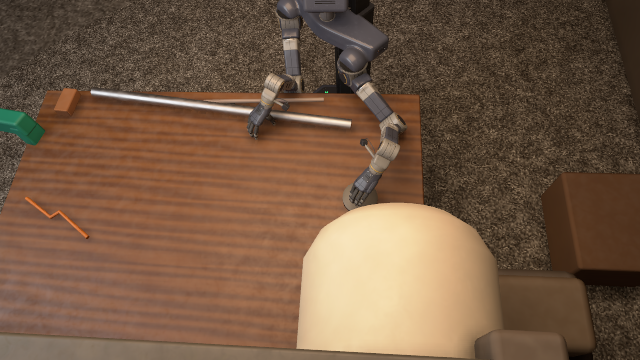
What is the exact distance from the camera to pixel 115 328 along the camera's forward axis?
1.75 meters

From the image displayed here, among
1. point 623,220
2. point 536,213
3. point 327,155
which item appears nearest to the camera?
point 327,155

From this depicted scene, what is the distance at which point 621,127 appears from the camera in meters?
2.86

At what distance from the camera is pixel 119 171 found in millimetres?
2043

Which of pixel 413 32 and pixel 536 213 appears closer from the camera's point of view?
pixel 536 213

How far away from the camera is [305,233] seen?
1.86 meters

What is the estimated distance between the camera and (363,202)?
1881mm

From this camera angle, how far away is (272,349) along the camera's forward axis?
0.94 metres

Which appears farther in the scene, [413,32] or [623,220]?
[413,32]

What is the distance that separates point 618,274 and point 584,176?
50.3 cm

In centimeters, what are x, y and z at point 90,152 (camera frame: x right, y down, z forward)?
(-103.6, -12.4, 209.5)

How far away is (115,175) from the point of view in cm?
203.5

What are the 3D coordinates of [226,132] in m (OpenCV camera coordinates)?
(-0.422, -0.215, 2.096)

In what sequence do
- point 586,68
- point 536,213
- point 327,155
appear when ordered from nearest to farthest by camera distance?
1. point 327,155
2. point 536,213
3. point 586,68

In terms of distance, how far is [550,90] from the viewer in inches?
118.35

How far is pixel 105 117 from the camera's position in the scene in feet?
7.13

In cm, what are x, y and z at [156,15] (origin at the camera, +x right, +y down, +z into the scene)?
(-123.9, -124.6, 351.6)

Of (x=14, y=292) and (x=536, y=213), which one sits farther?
(x=536, y=213)

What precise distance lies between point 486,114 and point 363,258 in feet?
7.05

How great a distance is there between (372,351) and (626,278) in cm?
188.0

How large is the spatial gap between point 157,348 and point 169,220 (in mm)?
1031

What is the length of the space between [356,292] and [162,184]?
1206 millimetres

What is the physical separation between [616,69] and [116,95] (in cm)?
304.4
